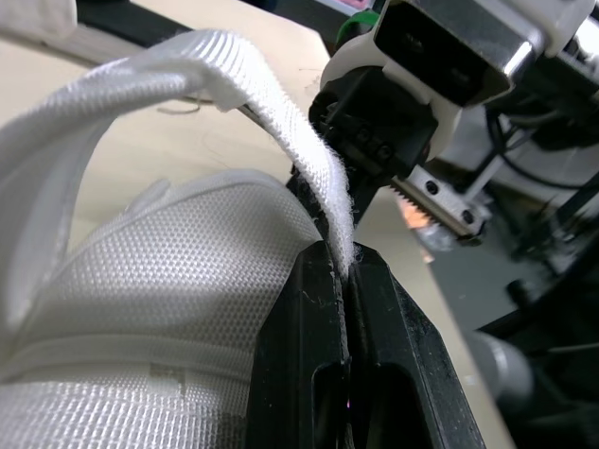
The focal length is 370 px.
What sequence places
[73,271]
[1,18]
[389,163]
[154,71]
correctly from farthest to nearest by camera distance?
1. [1,18]
2. [389,163]
3. [73,271]
4. [154,71]

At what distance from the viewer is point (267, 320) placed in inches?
2.59

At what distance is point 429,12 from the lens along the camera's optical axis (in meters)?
0.096

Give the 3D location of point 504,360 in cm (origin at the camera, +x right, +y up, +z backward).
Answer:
(20.0, -13.3, -35.8)

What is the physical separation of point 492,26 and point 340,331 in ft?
0.299

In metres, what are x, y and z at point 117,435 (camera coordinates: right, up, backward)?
(-0.033, -0.039, -0.068)

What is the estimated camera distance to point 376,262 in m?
0.078

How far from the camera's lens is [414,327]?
65mm

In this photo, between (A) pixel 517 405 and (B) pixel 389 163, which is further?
(A) pixel 517 405

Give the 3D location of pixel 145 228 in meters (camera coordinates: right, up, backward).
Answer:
(-0.042, -0.001, -0.100)

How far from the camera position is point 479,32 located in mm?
97

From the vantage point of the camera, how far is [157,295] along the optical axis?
87 mm

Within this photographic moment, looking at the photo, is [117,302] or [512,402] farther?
[512,402]

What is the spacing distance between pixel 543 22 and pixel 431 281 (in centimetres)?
18.0

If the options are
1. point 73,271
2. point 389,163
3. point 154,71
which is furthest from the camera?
point 389,163

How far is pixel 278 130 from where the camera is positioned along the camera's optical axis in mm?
76

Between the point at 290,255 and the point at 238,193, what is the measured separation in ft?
0.085

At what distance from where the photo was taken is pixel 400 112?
0.135 metres

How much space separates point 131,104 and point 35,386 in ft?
0.198

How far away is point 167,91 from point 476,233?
0.458 ft

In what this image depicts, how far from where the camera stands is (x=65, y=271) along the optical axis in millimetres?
94

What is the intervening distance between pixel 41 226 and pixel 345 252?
76mm

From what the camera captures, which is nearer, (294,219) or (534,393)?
(294,219)
